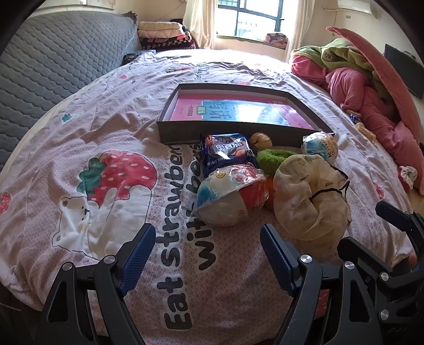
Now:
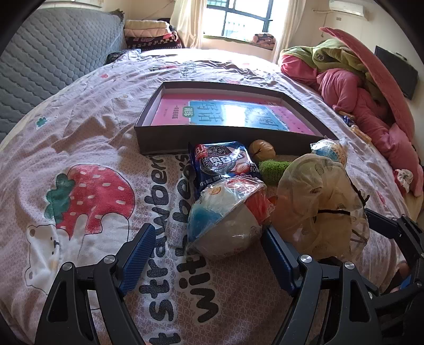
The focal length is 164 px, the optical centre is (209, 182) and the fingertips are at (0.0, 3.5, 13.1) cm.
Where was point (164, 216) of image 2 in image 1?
[179, 188]
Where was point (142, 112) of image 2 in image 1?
[162, 111]
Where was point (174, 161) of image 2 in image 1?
[188, 149]
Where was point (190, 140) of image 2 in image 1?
[201, 132]
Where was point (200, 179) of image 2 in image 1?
[208, 160]
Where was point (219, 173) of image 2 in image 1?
[222, 156]
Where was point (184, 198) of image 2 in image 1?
[195, 175]
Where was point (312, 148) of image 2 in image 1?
[304, 140]
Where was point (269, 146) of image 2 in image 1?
[266, 137]
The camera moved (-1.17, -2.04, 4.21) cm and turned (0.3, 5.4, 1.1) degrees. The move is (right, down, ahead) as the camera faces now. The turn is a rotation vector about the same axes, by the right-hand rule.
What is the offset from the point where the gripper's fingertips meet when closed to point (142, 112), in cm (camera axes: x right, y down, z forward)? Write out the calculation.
In image 1: (162, 111)
Lens distortion: too large to triangulate
Depth by eye ≈ 19.2 cm
Right of the camera ≈ -8.9 cm
Down from the camera ≈ -9.3 cm
Offset = (right, down, depth) - fingertips = (-8.9, -9.3, 19.2) - (0.0, 3.5, 13.1) = (-8.9, -12.8, 6.1) cm
Between the fingers? no
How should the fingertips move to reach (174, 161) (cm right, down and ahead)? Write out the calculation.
In image 1: (188, 149)
Lens distortion: small
With the camera's turn undone = (188, 149) rotated by (-0.3, -5.4, -1.1) degrees = (171, 150)
Shift in y = 150 - 161 = -11 px
Pixels from centre = 150 - 182 = -32 px
Depth = (focal length * move down - pixels from centre * move ahead) / shift = (164 * (-2.04) - (-32) * 4.21) / (-11) = (-334.56 - (-134.72)) / (-11) = -199.84 / (-11) = 18.2 cm
Right of the camera = (x - centre x) * depth / focal length = (174 - 209) * 18.2 / 164 = -3.9 cm
Down from the camera = (y - centre y) * depth / focal length = (161 - 182) * 18.2 / 164 = -2.3 cm
Offset = (right, down, depth) - fingertips = (-3.9, -2.3, 18.2) - (0.0, 3.5, 13.1) = (-3.9, -5.8, 5.1) cm
Between the fingers? no
